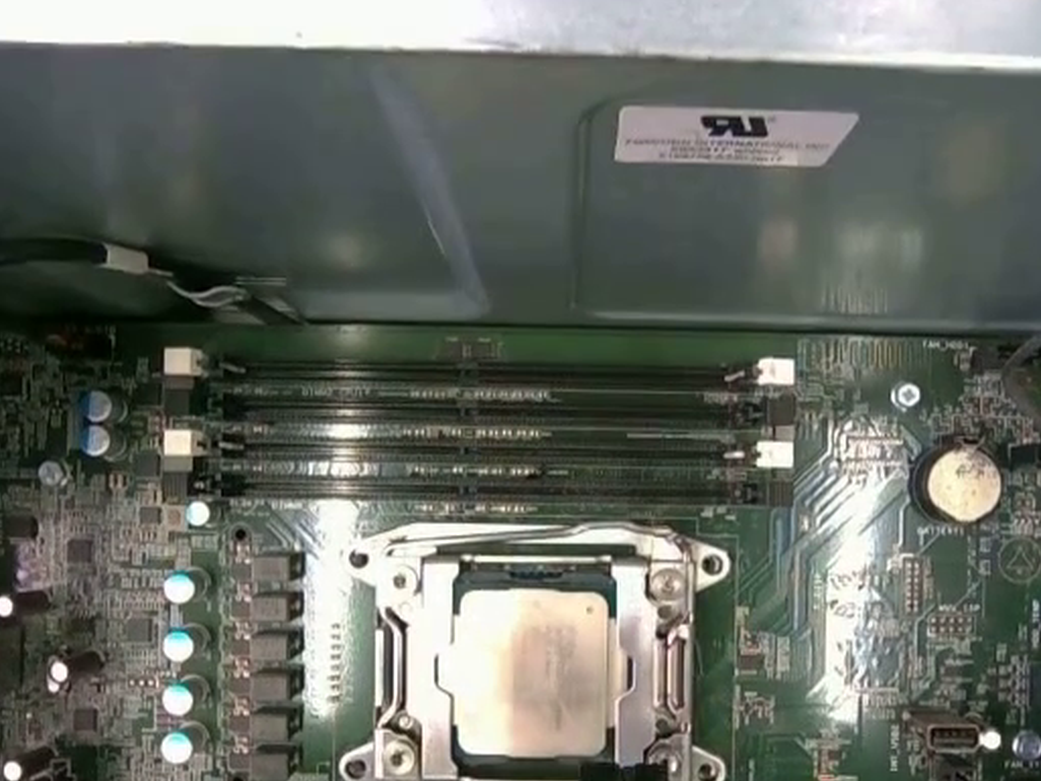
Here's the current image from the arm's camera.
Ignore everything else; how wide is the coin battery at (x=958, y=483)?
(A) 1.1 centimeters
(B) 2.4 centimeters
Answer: (B) 2.4 centimeters
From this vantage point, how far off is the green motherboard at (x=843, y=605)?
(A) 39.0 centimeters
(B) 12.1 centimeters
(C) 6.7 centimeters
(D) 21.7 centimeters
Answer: (D) 21.7 centimeters
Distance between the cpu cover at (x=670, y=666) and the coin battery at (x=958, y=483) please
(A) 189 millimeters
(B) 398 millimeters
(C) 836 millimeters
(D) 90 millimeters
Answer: (D) 90 millimeters
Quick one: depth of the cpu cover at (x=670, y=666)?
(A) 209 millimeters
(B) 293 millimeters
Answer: (A) 209 millimeters
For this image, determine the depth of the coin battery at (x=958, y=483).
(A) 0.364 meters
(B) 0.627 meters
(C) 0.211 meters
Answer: (C) 0.211 meters
